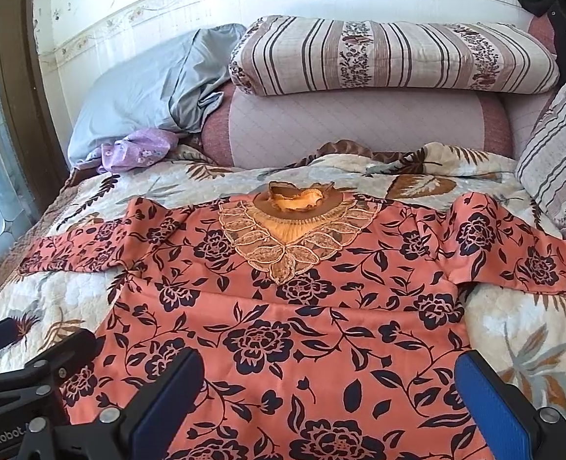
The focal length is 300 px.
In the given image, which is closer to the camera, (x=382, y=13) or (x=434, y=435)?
(x=434, y=435)

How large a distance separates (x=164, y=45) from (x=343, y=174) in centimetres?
74.6

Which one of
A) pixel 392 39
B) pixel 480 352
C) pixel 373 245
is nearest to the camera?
pixel 480 352

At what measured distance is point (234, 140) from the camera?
2.366ft

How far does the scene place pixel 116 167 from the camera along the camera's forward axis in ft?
2.257

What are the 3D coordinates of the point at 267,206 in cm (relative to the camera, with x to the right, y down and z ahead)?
(-2.8, -4.1, 53.4)

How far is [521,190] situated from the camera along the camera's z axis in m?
0.502

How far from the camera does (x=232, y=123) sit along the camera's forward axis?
0.710 meters

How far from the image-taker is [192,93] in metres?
0.722

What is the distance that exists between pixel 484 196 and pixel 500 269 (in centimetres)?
12.7

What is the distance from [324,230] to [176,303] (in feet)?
0.798

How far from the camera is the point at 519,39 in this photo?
42.4 cm

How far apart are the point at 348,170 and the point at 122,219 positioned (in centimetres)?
48.7

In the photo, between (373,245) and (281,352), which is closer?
(281,352)

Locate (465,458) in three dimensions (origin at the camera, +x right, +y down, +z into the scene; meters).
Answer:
(0.150, 0.194, 0.166)

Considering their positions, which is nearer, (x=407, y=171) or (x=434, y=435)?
(x=434, y=435)

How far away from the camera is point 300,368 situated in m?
0.274

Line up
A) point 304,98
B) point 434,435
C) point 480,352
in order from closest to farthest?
point 434,435 → point 480,352 → point 304,98

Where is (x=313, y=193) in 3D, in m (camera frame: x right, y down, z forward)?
(0.054, -0.067, 0.545)

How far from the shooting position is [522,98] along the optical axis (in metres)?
0.536

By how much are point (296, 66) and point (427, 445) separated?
2.113 ft

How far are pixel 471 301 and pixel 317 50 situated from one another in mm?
521

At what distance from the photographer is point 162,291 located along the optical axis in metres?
0.380
